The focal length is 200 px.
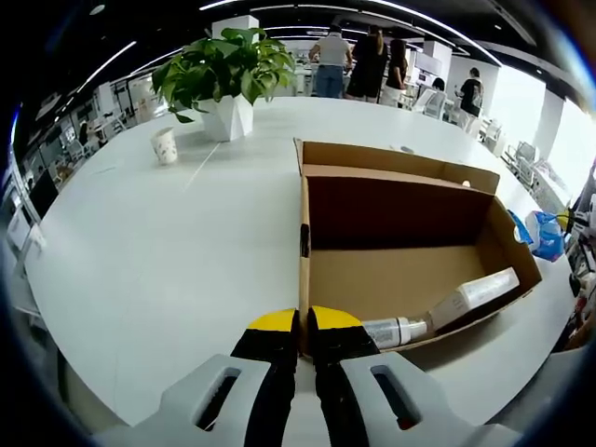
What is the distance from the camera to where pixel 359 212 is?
207 millimetres

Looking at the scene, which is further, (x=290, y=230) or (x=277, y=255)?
(x=290, y=230)

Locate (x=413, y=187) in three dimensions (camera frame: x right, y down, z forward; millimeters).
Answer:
(114, -36, 183)

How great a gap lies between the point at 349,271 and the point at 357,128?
0.493 meters

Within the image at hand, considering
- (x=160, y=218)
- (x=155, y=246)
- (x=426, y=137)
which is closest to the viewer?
(x=155, y=246)

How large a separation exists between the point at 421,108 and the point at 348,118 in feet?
7.822

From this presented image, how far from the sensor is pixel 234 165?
0.385 metres

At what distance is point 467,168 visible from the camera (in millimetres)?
253

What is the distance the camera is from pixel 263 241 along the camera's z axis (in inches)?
9.87

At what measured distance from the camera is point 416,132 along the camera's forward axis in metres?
0.582

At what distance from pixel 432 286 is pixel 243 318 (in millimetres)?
223

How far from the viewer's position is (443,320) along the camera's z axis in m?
0.139

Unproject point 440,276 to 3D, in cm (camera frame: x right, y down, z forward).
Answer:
(17.5, 7.0, 20.1)

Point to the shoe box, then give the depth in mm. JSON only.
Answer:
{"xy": [401, 252], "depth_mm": 224}

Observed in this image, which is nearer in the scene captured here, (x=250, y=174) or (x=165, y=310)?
(x=165, y=310)

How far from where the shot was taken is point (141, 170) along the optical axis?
1.344 ft

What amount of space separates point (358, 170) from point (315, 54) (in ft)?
9.165

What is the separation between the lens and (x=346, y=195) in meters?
0.193
